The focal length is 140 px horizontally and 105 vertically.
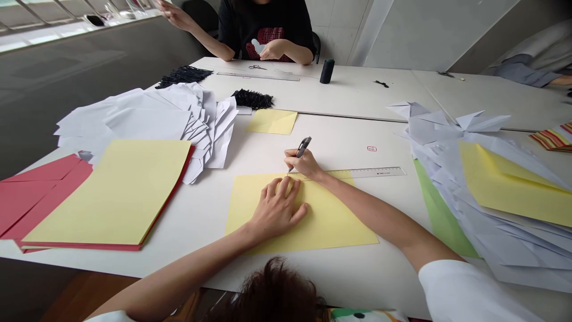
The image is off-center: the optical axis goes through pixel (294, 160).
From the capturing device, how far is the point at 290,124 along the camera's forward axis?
1.570ft

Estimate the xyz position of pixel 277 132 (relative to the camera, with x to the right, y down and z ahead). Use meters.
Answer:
(-0.056, -0.122, 0.455)

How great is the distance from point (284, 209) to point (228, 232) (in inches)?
5.05

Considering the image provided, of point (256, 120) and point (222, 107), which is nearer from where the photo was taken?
point (222, 107)

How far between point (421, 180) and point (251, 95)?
65.6 centimetres

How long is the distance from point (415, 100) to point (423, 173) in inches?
17.26

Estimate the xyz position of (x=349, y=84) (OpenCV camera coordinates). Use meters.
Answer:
(0.256, -0.474, 0.659)

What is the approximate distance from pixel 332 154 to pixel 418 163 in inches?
9.52

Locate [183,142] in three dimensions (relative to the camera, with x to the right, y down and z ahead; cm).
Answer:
(-31.0, -6.8, 39.1)

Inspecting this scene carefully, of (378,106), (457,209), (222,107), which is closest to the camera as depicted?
(457,209)

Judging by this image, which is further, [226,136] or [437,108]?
[437,108]

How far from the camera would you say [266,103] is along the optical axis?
1.720ft

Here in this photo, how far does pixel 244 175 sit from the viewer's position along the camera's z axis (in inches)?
14.22

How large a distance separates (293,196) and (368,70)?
958mm

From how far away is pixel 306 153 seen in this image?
0.317 m

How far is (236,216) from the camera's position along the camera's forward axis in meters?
0.301

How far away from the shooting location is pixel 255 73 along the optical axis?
27.52 inches

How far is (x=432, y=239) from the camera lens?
0.225 metres

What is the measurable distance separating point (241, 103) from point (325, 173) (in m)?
0.453

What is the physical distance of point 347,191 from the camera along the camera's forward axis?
0.294 metres

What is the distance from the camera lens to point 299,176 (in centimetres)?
35.7

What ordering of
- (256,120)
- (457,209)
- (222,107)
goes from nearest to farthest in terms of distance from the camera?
(457,209) → (222,107) → (256,120)

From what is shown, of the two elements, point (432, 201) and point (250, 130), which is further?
point (250, 130)
